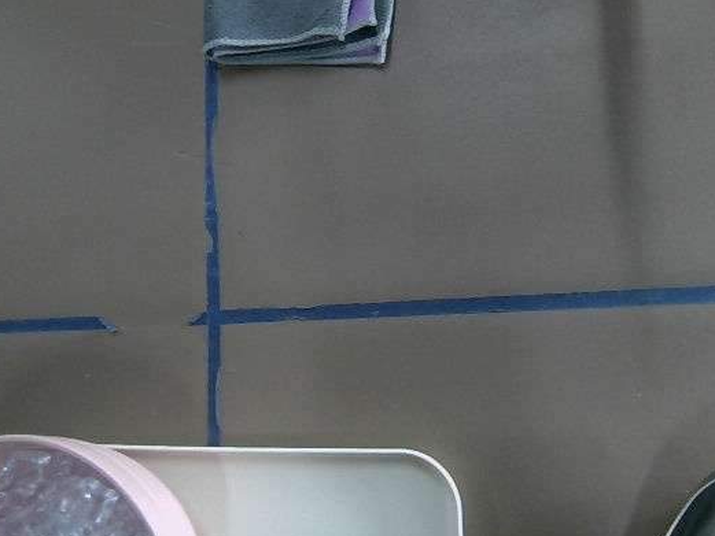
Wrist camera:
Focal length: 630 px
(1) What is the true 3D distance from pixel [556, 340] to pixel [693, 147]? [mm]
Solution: 140 millimeters.
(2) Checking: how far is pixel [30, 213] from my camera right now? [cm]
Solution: 48.4 centimeters.
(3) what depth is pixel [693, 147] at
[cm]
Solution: 37.7 centimeters.
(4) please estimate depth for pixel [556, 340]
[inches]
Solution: 15.1 inches.
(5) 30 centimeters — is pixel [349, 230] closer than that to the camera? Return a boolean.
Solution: False
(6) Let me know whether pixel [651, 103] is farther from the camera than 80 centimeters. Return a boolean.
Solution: False
